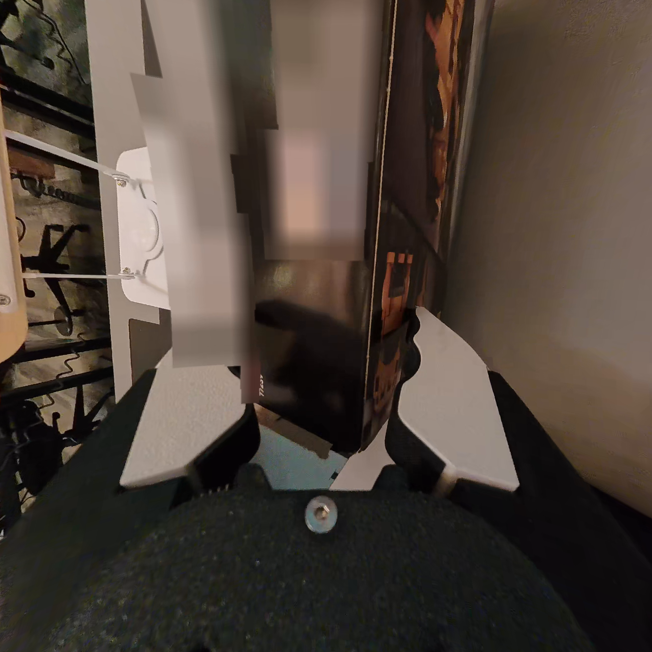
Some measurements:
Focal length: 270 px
range the surface at [436, 111] to the surface at [519, 14] (centimeters): 16.7
camera range to the surface at [539, 199] (centimeters): 19.7
the surface at [452, 315] distance from lens (centimeters): 23.3
far object the surface at [115, 208] vs the surface at [436, 111]: surface at [115, 208]
the surface at [609, 227] camera distance (centimeters): 18.1
